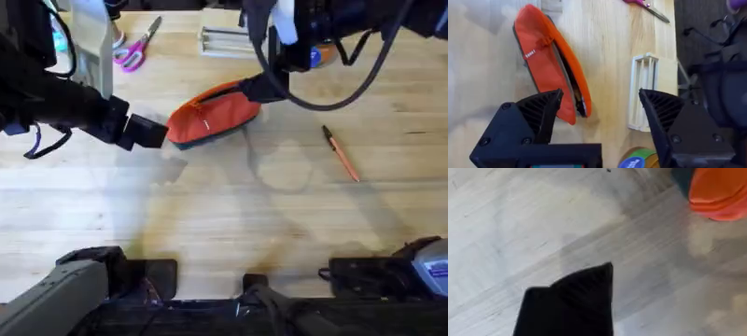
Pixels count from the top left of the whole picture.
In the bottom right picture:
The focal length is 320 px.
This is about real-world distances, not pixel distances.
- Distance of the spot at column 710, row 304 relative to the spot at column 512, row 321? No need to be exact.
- It's about 20 cm.
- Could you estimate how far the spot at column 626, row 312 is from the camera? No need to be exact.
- Approximately 32 cm.
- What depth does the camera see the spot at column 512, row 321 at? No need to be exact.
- Close to 33 cm.
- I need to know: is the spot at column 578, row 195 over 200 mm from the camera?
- yep
